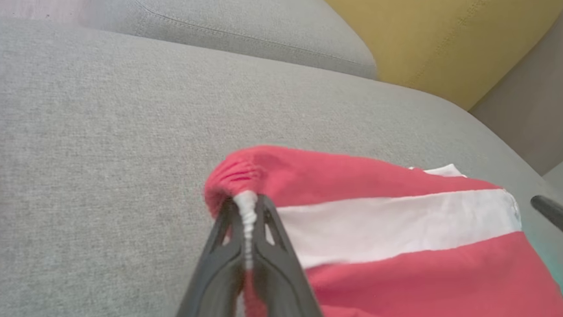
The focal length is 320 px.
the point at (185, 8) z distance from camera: 20.0 inches
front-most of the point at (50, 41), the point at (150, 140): the point at (150, 140)
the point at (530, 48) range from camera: 31.7 inches
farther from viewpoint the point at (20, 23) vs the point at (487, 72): the point at (487, 72)
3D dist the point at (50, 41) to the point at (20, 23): 1.4 inches
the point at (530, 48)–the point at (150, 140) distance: 36.8 inches
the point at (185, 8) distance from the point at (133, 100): 13.6 inches
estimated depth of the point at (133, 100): 9.0 inches
